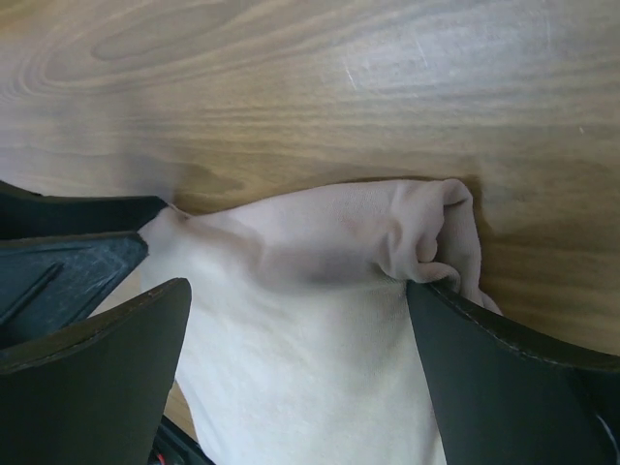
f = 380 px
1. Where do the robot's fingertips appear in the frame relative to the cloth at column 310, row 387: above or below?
Above
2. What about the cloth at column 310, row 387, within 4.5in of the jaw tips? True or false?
True
